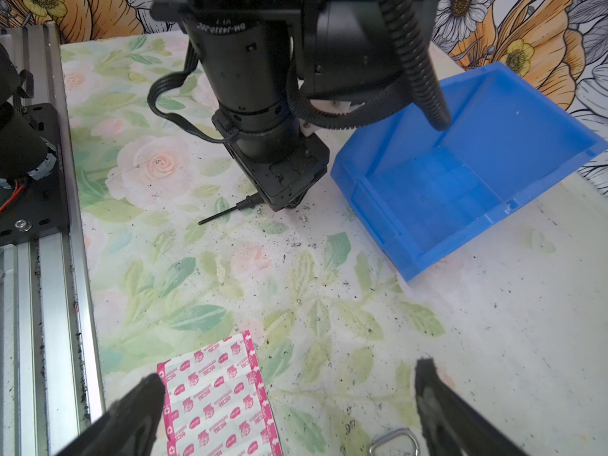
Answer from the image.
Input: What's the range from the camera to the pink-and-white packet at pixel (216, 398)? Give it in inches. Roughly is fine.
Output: 9 inches.
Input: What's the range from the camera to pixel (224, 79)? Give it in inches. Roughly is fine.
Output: 6 inches.
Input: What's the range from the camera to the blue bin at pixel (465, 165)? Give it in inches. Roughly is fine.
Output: 16 inches.
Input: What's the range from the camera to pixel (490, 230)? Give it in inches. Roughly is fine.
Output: 14 inches.
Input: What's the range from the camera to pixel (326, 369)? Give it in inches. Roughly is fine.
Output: 10 inches.
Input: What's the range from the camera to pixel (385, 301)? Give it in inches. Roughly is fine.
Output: 11 inches.
